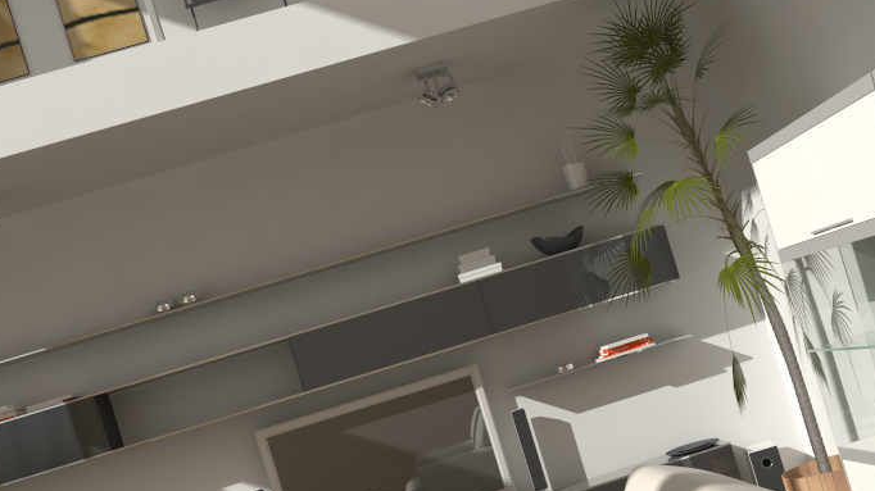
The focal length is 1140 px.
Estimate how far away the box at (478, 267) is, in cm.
601.5
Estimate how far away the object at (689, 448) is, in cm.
606.0
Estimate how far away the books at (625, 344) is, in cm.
608.3
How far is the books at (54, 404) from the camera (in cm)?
582.8
